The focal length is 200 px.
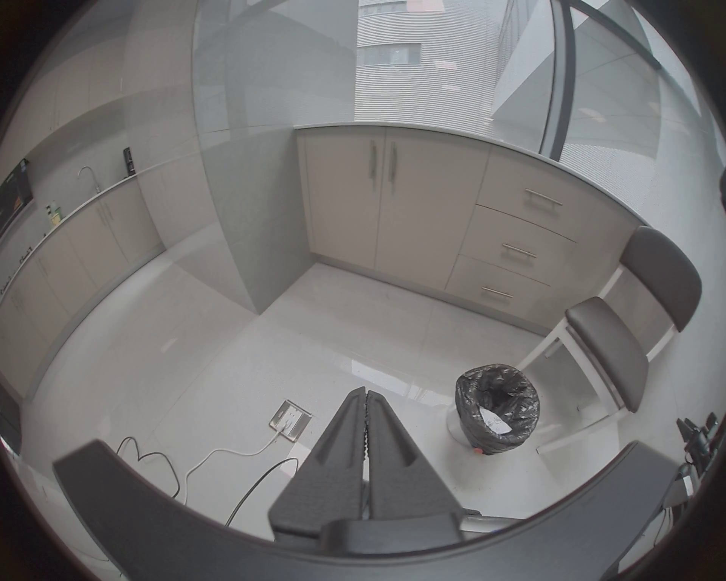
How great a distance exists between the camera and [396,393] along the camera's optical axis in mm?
673

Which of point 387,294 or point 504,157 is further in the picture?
point 387,294

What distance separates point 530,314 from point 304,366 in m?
1.085

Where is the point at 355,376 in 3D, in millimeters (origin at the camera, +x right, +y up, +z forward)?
(-30, -331, 719)

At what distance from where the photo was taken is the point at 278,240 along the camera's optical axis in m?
0.879

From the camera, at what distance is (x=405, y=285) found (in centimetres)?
109.0

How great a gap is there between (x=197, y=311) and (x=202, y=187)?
29.06 inches

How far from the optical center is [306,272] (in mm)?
1193

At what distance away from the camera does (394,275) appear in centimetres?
100.4

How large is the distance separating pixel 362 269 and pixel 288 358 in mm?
647

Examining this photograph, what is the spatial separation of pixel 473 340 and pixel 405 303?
397 mm

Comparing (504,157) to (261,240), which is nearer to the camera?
(504,157)

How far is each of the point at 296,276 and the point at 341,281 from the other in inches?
10.56

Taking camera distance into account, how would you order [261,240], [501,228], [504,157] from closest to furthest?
1. [504,157]
2. [501,228]
3. [261,240]

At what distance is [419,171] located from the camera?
63.8 centimetres

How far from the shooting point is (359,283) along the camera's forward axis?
112.7 cm

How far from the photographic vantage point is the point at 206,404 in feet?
1.848

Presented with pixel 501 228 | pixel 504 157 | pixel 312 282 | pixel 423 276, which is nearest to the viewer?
pixel 504 157

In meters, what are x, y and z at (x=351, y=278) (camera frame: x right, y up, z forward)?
(-0.071, 0.078, 1.162)

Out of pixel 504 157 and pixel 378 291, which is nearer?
pixel 504 157

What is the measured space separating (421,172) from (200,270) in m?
1.253

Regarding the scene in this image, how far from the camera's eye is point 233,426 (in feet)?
1.730

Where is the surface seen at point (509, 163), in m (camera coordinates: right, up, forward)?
(0.486, 0.424, 0.479)
